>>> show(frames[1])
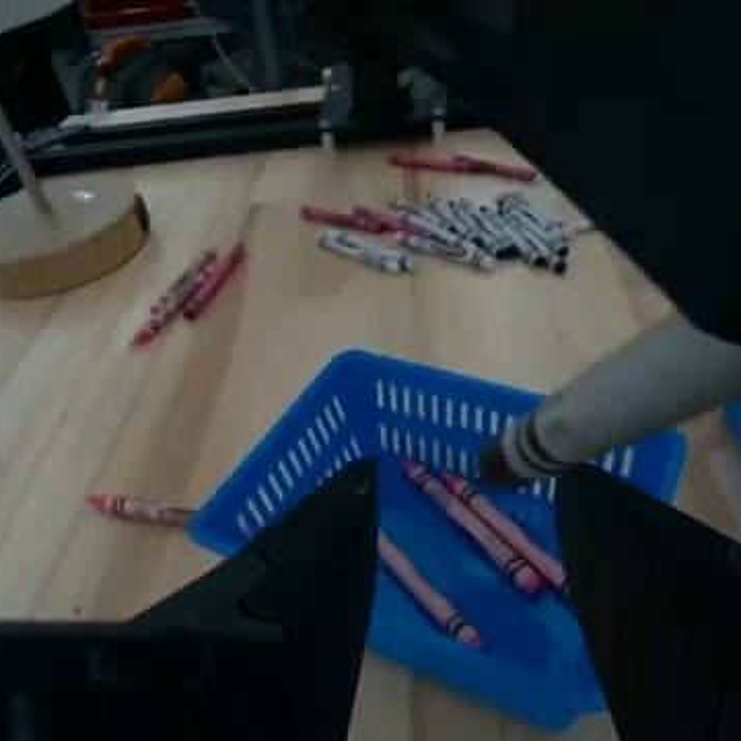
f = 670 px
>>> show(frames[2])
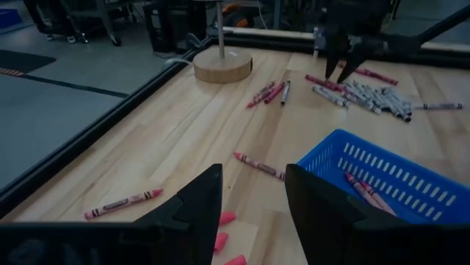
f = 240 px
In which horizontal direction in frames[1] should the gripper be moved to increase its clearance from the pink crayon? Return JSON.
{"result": "left"}
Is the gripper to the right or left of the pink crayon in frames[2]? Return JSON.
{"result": "right"}
